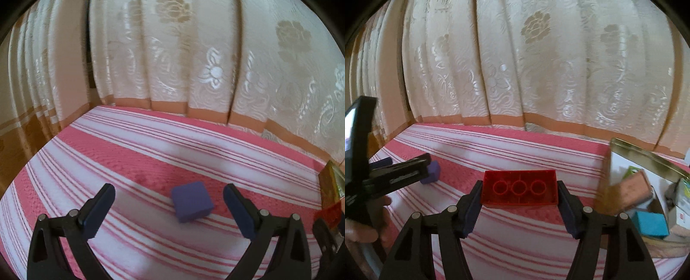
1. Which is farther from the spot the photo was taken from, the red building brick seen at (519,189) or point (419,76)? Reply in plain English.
Farther: point (419,76)
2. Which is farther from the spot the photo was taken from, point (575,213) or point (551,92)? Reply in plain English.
Farther: point (551,92)
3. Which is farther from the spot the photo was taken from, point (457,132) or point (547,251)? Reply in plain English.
Farther: point (457,132)
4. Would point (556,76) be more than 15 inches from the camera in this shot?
nope
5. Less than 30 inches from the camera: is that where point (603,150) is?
yep
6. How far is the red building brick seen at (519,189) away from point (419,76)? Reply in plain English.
Best guess: 18.7 inches.
